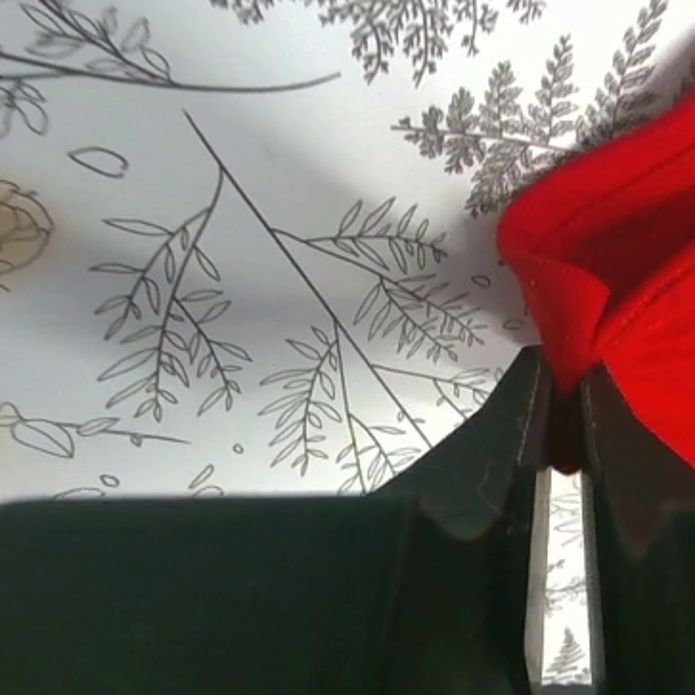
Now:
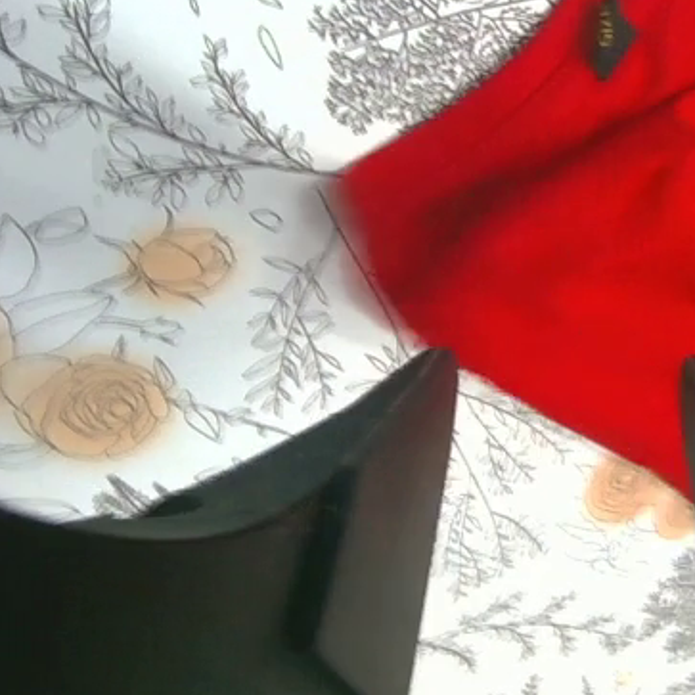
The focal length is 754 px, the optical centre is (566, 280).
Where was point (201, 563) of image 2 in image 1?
on the gripper
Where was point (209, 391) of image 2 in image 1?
[45, 401]
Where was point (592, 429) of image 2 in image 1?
hidden
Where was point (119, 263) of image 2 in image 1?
out of view
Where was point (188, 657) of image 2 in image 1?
on the gripper
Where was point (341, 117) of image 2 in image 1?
out of view
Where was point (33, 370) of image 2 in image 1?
out of view
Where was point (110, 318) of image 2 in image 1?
out of view
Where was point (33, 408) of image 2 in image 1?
out of view
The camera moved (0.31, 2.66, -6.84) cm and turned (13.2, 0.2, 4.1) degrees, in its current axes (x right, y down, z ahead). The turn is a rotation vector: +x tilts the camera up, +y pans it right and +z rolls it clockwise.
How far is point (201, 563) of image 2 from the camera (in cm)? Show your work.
Same point in image 1: it moves with the camera, so can't triangulate
Depth by eye ≈ 4.9 cm
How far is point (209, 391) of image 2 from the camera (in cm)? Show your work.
Same point in image 1: (45, 401)
Lens distortion: too large to triangulate
Depth by eye ≈ 18.3 cm
